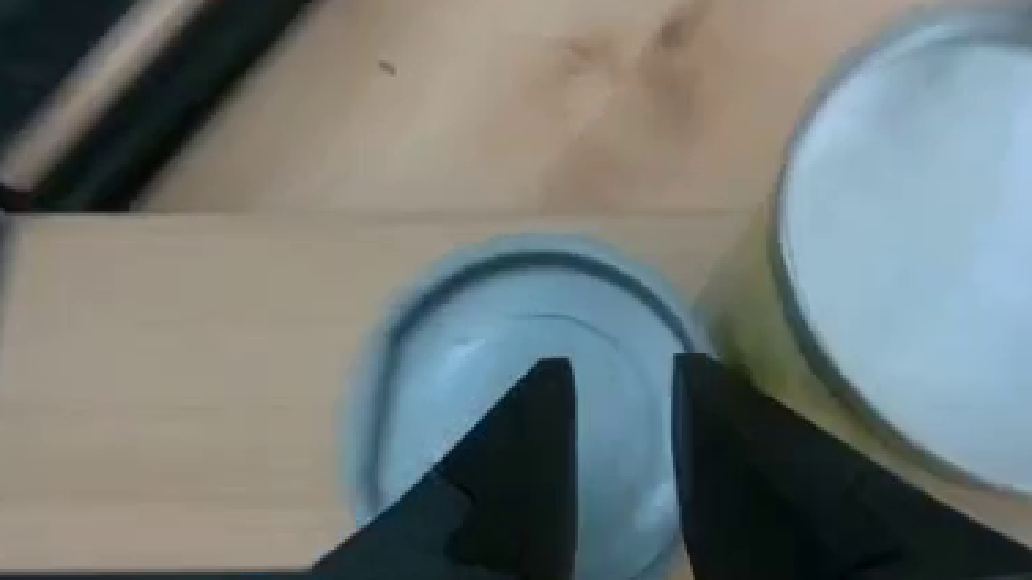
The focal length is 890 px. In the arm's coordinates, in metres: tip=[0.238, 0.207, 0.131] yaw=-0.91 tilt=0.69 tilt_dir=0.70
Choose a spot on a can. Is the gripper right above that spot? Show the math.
Can: at (1019, 288)
Going straight down, the gripper lands at: (609, 436)
Gap right in the image ≈ 0.051 m
Gap up in the image ≈ 0.014 m
Image right, in the arm's axes = (cos(yaw), sin(yaw)) = (cos(-0.91), sin(-0.91)) = (0.614, -0.790)
Image up, in the arm's axes = (-sin(yaw), cos(yaw)) = (0.790, 0.614)
Move = gap right × image right + gap up × image up = 0.051 × (0.614, -0.790) + 0.014 × (0.790, 0.614) = (0.042, -0.032) m
Goal = tip + move = (0.238, 0.207) + (0.042, -0.032) = (0.280, 0.175) m
Distance to move = √(0.042² + (-0.032)²) = 0.053 m
Lined up (within 0.02 m)? 0.053 ≥ 0.02, so no
